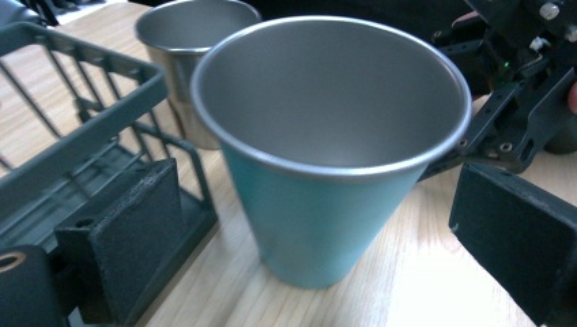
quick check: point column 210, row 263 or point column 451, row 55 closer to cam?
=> Point column 210, row 263
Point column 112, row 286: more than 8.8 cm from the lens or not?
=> No
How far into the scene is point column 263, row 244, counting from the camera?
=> 13.0 cm
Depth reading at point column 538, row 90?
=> 15.3 cm
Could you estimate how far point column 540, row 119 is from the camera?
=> 15.2 cm
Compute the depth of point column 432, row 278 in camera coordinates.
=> 16.3 cm
